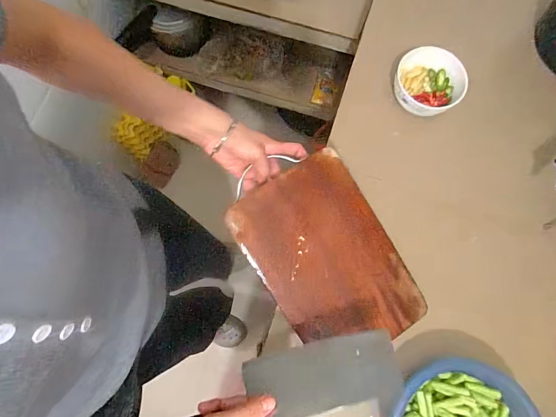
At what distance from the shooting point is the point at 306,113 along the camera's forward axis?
1.167m

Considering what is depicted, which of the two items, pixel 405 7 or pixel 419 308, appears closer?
pixel 419 308

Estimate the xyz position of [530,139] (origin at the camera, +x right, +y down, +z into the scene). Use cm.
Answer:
(45.0, -12.3, 60.9)

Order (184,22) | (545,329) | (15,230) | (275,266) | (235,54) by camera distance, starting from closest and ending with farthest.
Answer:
(15,230) < (275,266) < (545,329) < (184,22) < (235,54)

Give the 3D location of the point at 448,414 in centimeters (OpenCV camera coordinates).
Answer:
(21.5, 26.1, 43.2)

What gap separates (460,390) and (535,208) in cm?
35.6

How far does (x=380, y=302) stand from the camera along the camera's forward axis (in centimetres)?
47.3

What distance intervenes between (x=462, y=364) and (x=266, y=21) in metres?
0.805

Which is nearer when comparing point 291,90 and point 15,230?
point 15,230

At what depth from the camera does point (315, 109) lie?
1135mm

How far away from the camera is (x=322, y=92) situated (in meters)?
1.097

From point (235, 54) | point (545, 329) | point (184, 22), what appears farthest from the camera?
point (235, 54)

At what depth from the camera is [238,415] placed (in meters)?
0.335

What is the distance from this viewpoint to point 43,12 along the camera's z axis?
0.337 metres

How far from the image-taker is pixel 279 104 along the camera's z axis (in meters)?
1.180

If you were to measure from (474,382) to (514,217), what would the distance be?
0.327m

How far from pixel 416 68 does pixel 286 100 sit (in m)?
0.637

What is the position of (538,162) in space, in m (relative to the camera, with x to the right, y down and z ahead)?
(0.448, -0.079, 0.588)

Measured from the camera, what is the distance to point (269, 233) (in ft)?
1.484

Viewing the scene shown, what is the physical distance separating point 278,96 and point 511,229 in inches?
31.35

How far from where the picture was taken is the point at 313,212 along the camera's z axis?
0.462 meters

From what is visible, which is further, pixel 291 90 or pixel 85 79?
pixel 291 90

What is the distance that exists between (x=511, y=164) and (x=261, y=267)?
0.506m
